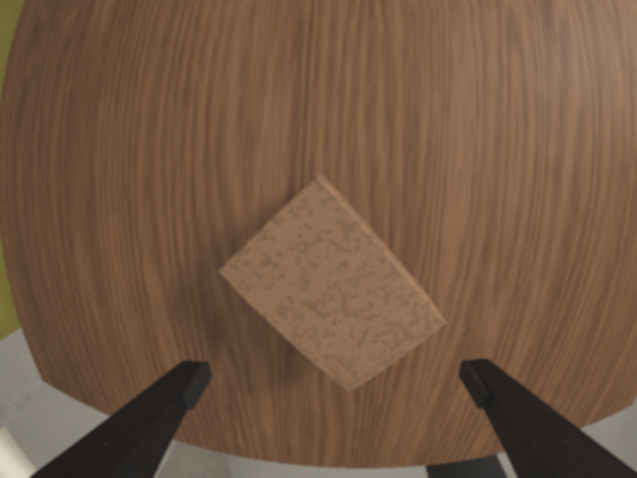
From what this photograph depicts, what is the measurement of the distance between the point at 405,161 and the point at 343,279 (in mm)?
67

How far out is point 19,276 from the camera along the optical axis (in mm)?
175

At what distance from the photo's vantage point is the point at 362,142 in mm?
135

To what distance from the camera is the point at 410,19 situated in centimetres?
11.8

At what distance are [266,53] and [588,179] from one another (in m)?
0.205

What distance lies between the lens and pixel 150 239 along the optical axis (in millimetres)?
154

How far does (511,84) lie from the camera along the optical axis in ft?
0.396

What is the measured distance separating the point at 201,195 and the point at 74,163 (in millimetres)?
107

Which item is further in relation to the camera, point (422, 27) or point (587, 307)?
point (587, 307)

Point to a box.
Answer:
[332,287]

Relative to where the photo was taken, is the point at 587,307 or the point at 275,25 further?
the point at 587,307

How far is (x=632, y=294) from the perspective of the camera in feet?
0.456

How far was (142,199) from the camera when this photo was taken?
149 mm

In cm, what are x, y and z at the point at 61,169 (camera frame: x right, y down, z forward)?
(-18.3, -4.9, 14.9)

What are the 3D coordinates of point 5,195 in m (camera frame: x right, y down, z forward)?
(-0.289, -0.039, 0.159)

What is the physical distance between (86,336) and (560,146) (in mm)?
360

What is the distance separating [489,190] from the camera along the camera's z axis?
0.135 metres

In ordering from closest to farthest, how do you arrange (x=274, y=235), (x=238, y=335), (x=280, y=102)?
(x=274, y=235)
(x=280, y=102)
(x=238, y=335)
